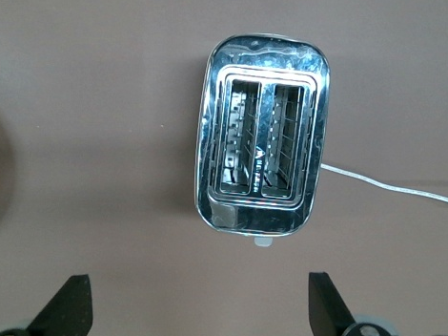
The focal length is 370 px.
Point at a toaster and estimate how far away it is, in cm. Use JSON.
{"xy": [262, 144], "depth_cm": 44.8}
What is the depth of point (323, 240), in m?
0.651
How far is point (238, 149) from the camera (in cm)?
50.7
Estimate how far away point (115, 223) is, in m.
0.641
